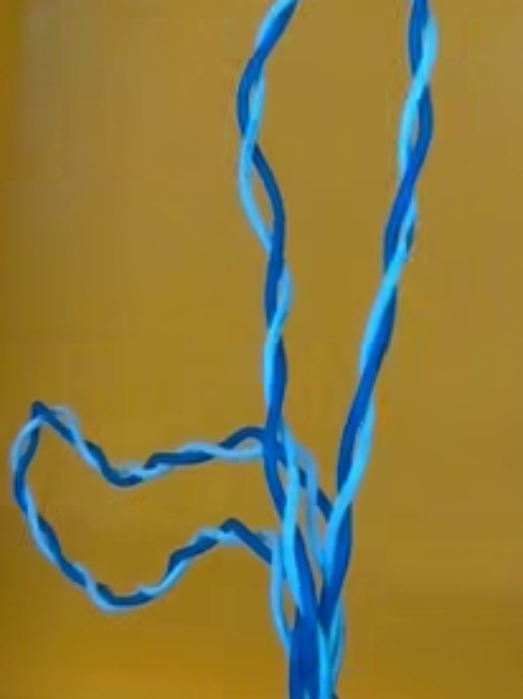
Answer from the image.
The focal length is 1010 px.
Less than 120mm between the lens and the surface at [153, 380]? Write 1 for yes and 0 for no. 0
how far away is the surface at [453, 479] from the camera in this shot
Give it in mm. It's 245mm away.
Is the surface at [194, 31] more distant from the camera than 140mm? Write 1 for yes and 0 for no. 1
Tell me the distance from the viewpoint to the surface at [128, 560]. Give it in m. About 0.247m from the camera.
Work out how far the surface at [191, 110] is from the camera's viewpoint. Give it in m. It's roughly 0.230m from the lens.
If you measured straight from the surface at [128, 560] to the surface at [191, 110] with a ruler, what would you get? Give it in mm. The distance is about 109mm.
